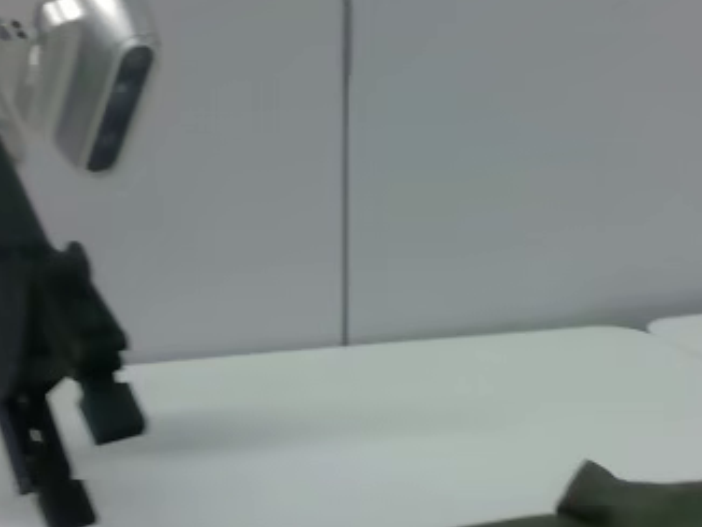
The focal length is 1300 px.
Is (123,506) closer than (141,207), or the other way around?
(123,506)

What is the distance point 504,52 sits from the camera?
0.85 meters

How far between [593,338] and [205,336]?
0.26 meters

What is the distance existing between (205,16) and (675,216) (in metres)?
0.36

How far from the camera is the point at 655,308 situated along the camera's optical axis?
3.045 ft

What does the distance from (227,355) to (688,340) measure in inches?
11.89

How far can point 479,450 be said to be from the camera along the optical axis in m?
0.66

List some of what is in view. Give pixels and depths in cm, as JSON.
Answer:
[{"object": "pale wall", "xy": [601, 52], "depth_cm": 86.9}]

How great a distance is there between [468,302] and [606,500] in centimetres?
33.9

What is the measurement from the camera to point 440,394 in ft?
2.47

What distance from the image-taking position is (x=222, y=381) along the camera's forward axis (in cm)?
77.8

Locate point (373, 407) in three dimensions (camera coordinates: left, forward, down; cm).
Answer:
(-1.3, 73.1, 8.1)

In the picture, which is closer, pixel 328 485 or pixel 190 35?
pixel 328 485

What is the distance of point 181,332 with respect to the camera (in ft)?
2.71

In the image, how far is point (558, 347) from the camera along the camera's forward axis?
2.785ft

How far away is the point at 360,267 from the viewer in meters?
0.85

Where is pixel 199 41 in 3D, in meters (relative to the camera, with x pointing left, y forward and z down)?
(0.091, 0.788, -0.132)
